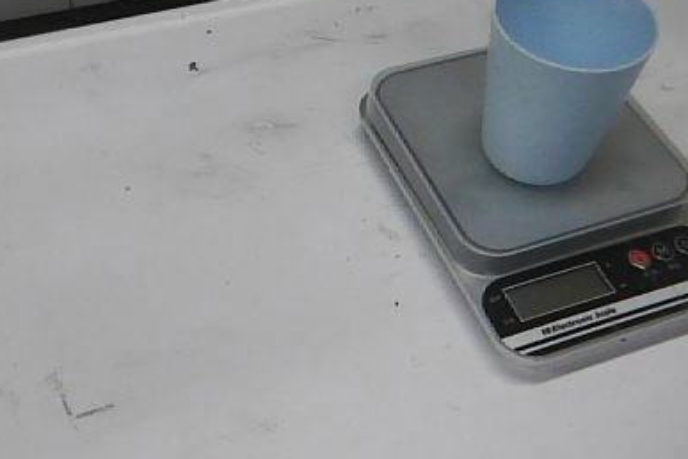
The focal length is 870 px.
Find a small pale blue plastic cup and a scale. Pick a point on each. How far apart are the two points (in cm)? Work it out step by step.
Small pale blue plastic cup: pixel (571, 43), depth: about 43.7 cm
Scale: pixel (600, 265), depth: about 44.2 cm
Difference in the image plane: about 11.1 cm
Depth difference = 44.2 - 43.7 = 0.5 cm
Straight-line distance = sqrt(difference in the image plane^2 + depth difference^2) = sqrt(11.1^2 + 0.5^2) = 11.1 cm
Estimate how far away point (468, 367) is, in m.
0.427
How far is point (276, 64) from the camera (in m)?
0.551
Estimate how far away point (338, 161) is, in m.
0.504
